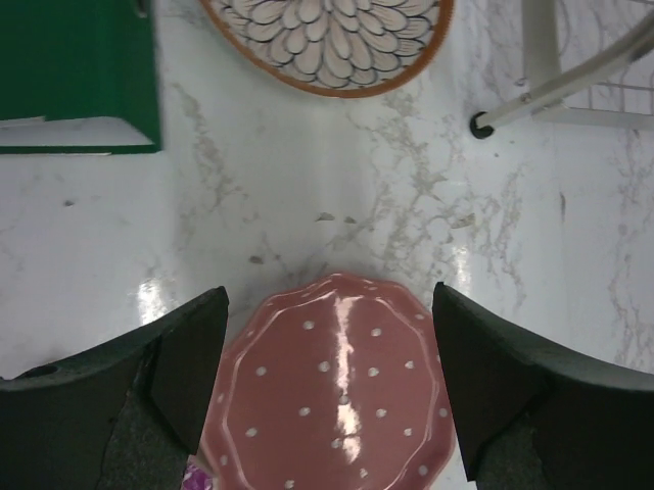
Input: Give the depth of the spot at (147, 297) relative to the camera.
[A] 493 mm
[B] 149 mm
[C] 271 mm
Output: [C] 271 mm
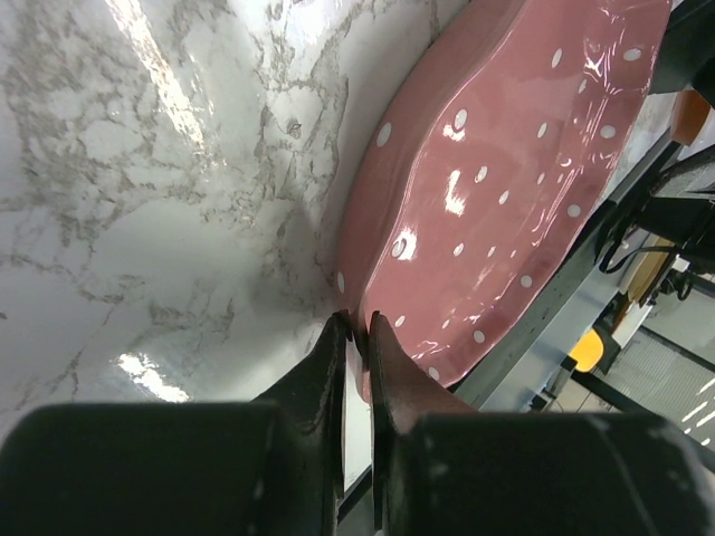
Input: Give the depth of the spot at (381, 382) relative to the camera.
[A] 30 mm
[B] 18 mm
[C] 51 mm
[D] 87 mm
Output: [D] 87 mm
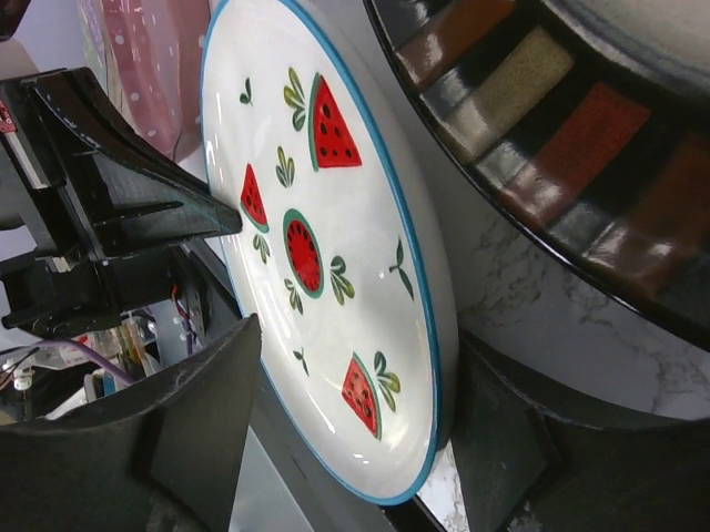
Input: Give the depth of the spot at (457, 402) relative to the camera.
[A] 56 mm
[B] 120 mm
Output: [B] 120 mm
